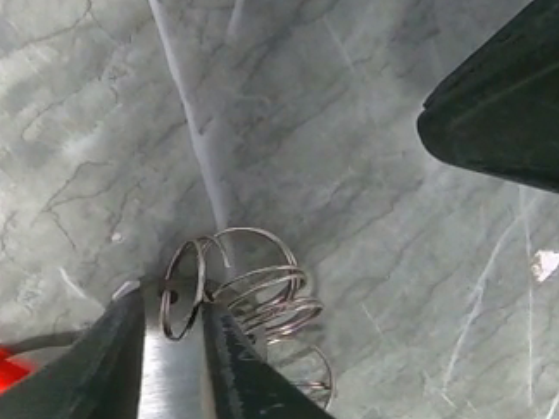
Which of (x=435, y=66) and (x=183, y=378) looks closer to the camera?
(x=435, y=66)

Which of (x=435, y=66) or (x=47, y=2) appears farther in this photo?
(x=435, y=66)

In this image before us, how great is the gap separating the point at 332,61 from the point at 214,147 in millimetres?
30

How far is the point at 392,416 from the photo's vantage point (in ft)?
0.64

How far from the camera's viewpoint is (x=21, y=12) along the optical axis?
0.411ft

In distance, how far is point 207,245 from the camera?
156 mm

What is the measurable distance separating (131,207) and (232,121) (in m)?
0.03

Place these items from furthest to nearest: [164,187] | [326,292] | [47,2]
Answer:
[326,292] → [164,187] → [47,2]

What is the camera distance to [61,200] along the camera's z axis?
143mm

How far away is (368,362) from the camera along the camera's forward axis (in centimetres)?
18.3

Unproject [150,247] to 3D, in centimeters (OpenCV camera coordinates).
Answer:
(-3.0, 0.9, 15.3)

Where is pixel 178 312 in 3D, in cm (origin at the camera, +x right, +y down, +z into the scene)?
(-2.5, 2.5, 16.3)

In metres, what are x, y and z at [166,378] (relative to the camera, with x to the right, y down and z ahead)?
(-0.029, 0.044, 0.171)

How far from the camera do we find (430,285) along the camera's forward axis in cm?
17.5

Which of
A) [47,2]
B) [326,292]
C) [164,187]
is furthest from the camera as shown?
[326,292]

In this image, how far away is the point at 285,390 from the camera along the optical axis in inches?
3.64

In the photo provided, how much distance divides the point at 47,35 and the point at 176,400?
98 millimetres

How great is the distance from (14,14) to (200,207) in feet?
0.18

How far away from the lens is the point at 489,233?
0.565ft

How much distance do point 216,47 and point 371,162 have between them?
0.146ft

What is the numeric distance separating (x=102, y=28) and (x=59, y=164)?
3.0 centimetres

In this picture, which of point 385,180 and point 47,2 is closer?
point 47,2

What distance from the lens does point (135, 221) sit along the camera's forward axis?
0.490 ft
